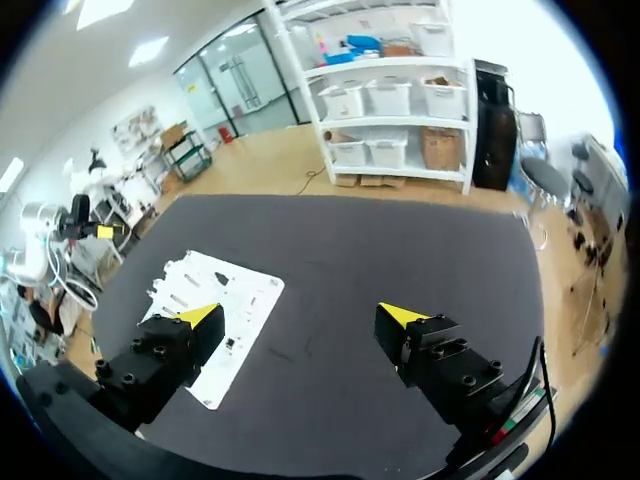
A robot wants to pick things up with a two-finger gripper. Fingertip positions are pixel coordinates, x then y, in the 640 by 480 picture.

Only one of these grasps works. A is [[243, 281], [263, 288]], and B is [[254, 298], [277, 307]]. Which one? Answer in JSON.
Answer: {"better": "B", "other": "misses"}

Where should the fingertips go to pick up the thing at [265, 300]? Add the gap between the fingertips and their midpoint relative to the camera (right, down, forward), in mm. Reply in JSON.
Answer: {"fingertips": [[253, 327], [275, 286]], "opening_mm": 78, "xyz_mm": [-70, 117, 320]}

